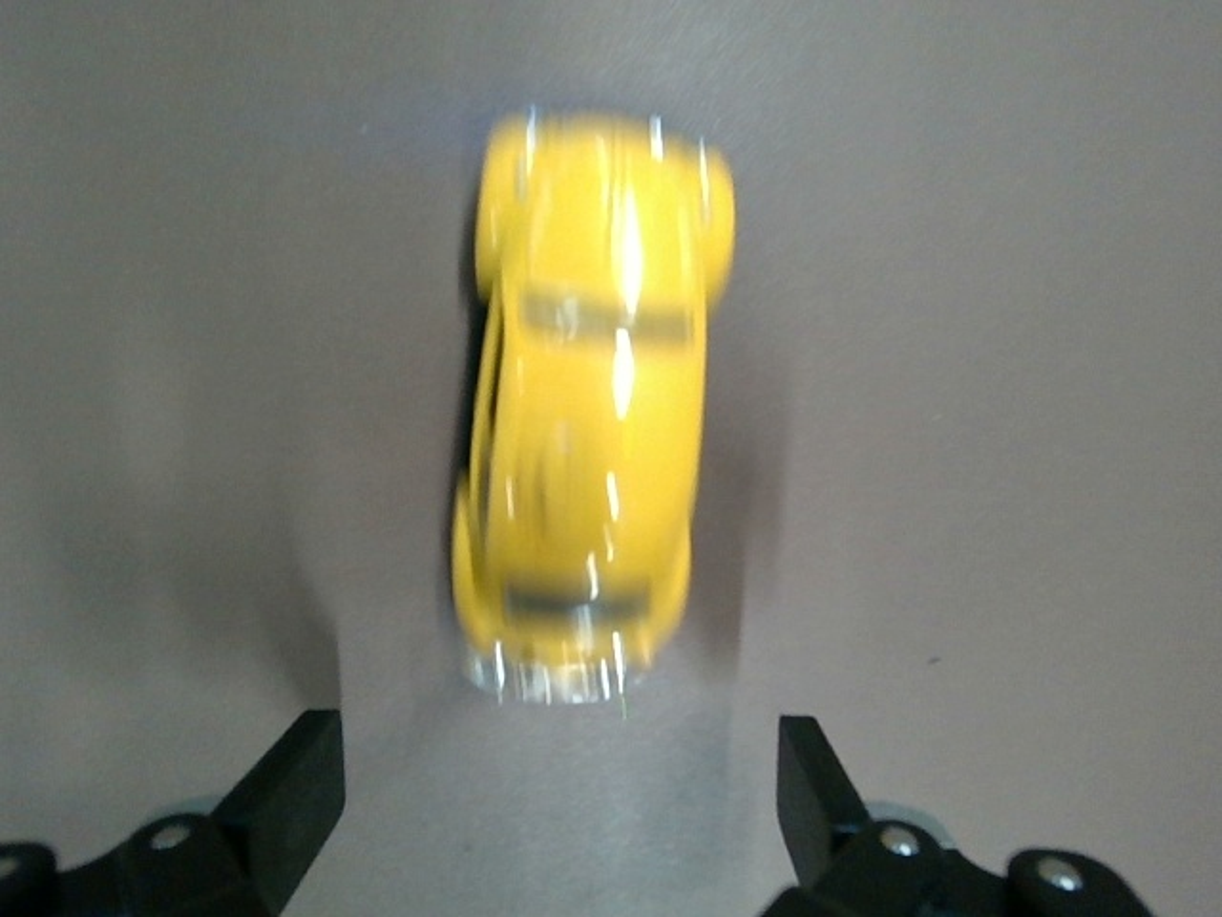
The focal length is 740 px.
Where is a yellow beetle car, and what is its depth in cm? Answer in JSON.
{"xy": [587, 404], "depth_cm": 12.5}
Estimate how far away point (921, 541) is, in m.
0.170
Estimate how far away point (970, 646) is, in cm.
17.6
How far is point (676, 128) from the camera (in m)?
0.148
